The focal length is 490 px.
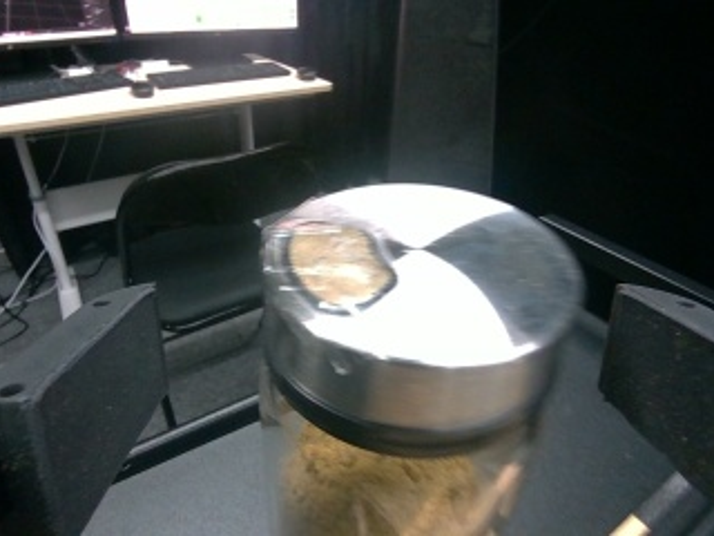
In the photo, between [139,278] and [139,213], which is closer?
[139,213]

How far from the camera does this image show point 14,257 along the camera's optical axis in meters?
1.704

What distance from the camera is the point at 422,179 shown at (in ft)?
4.290

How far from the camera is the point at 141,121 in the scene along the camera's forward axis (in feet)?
5.905

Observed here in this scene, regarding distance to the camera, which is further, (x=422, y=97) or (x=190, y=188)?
(x=422, y=97)

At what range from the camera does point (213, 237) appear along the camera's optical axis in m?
1.250

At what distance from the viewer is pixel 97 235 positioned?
6.316 ft

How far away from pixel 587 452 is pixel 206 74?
1480 millimetres

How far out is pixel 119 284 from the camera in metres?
1.763

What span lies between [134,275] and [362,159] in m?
1.546

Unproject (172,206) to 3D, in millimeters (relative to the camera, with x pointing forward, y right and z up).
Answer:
(866, -334, 111)

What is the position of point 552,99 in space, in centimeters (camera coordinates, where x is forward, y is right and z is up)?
(110.3, 43.9, 38.0)

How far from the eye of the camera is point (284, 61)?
1937 mm

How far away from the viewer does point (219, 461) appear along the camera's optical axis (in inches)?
17.26

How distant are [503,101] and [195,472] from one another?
3.644ft

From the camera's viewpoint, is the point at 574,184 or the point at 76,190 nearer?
the point at 574,184

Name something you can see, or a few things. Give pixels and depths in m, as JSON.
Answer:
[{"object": "keyboard", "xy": [34, 90], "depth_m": 1.287}, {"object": "black chair", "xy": [201, 240], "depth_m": 1.233}, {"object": "white desk", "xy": [90, 106], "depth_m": 1.265}]

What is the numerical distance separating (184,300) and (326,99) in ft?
4.656
